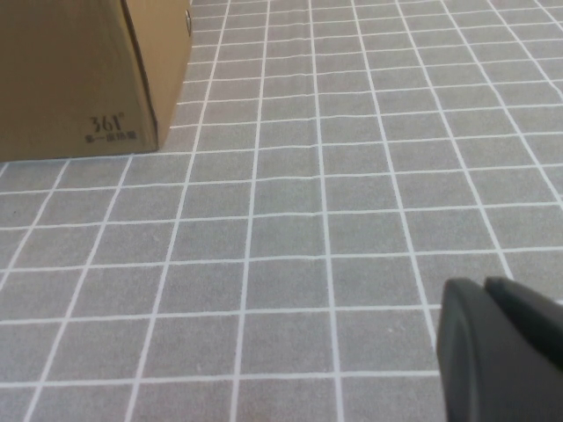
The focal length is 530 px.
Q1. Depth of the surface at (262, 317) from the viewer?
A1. approximately 28.0 cm

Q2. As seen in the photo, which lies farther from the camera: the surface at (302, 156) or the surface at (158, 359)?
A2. the surface at (302, 156)

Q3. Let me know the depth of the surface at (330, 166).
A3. approximately 37.7 cm

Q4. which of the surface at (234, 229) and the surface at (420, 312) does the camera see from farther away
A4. the surface at (234, 229)

